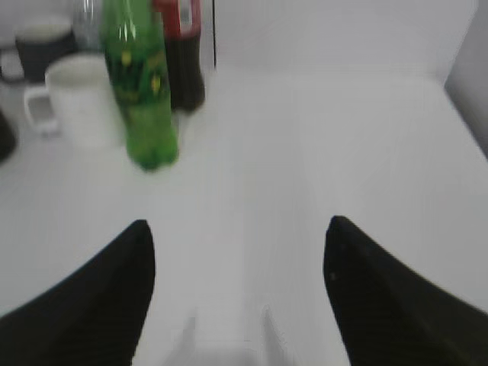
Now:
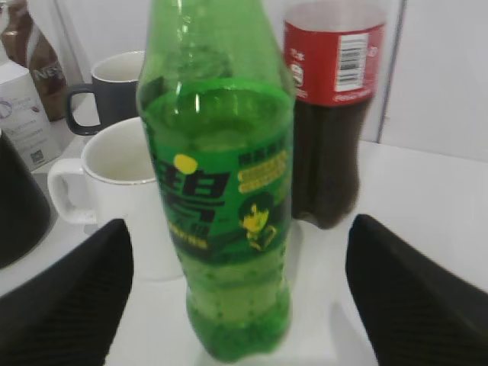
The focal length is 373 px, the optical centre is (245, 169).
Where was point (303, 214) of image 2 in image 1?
[177, 108]
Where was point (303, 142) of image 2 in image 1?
[169, 63]
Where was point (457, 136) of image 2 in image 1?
[256, 59]
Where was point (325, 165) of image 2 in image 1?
[183, 75]
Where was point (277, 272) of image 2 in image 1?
[168, 114]
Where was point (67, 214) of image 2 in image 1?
[35, 126]
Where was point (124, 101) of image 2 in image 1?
[43, 55]
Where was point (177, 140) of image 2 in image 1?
[121, 48]
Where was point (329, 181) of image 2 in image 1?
[187, 84]
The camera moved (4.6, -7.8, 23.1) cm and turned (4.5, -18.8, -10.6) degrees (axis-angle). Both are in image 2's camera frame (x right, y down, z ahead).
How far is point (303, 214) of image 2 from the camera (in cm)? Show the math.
Same point in image 1: (177, 108)
Lens distortion: small
Corrected for the turn = (177, 108) rotated by (-4.5, 18.8, 10.6) degrees = (310, 138)
Parallax in y = 138 − 214 = -76 px
Pixels from centre = 138 − 169 = -31 px
Depth = (focal length × move down − pixels from centre × move ahead) / parallax = (373 × (-7.8) − (-31) × 23.1) / (-76) = (-2909.4 − (-716.1)) / (-76) = -2193.3 / (-76) = 28.9 cm
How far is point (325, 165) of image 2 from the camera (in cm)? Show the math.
Same point in image 1: (183, 75)
Lens distortion: small
Corrected for the turn = (183, 75) rotated by (-4.5, 18.8, 10.6) degrees = (321, 107)
Parallax in y = 107 − 165 = -58 px
Pixels from centre = 107 − 169 = -62 px
Depth = (focal length × move down − pixels from centre × move ahead) / parallax = (373 × (-7.8) − (-62) × 23.1) / (-58) = (-2909.4 − (-1432.2)) / (-58) = -1477.2 / (-58) = 25.5 cm
